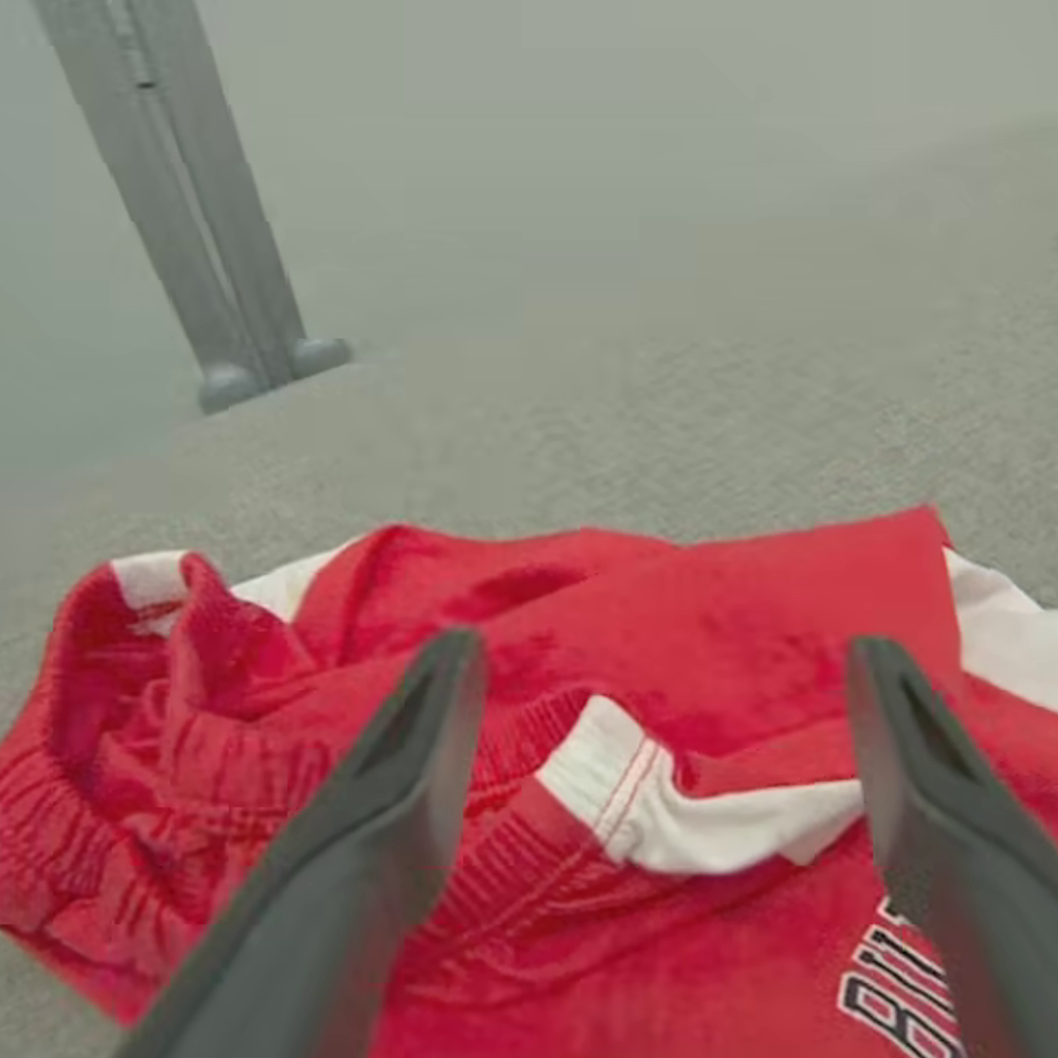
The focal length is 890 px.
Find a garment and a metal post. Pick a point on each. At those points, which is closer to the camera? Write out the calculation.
Garment: at (667, 996), depth ≈ 15.8 cm
Metal post: at (130, 39), depth ≈ 48.7 cm
Depths: 15.8 < 48.7
Closer to the camera: garment
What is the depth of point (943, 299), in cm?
39.1
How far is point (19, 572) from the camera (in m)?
0.287
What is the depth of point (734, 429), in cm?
32.1
